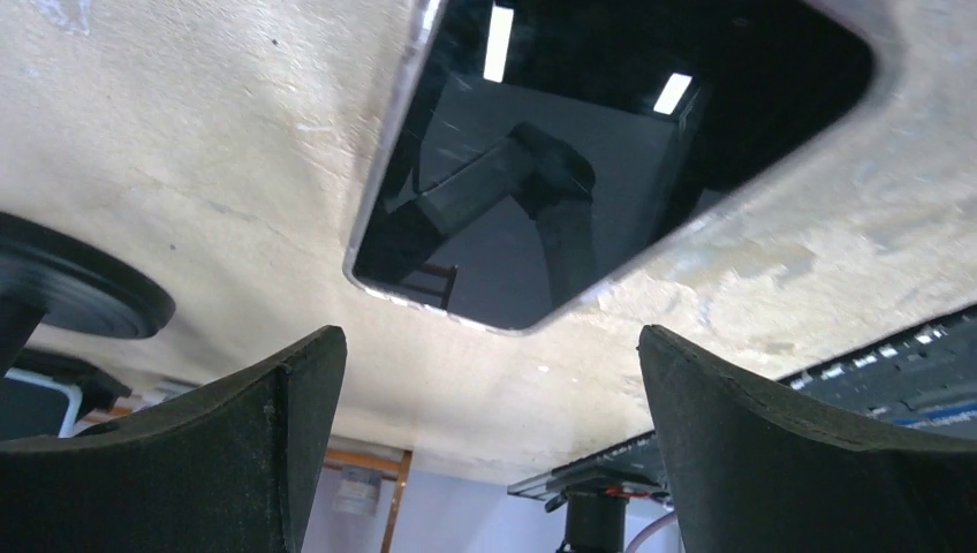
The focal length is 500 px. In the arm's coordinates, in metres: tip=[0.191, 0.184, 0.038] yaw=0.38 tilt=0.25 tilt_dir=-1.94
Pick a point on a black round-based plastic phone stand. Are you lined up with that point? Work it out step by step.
Black round-based plastic phone stand: at (73, 288)
Where the gripper would land: (507, 258)
Gap right in the picture ≈ -0.186 m
Gap up in the picture ≈ -0.051 m
Picture right, in the arm's axes = (cos(yaw), sin(yaw)) = (cos(0.38), sin(0.38)) = (0.929, 0.371)
Picture up, in the arm's axes = (-sin(yaw), cos(yaw)) = (-0.371, 0.929)
Move = gap right × picture right + gap up × picture up = -0.186 × (0.929, 0.371) + (-0.051) × (-0.371, 0.929) = (-0.154, -0.116) m
New position = tip + move = (0.191, 0.184) + (-0.154, -0.116) = (0.037, 0.068) m
Distance to move = √((-0.154)² + (-0.116)²) = 0.193 m
Lined up (within 0.02 m)? 0.193 ≥ 0.02, so no
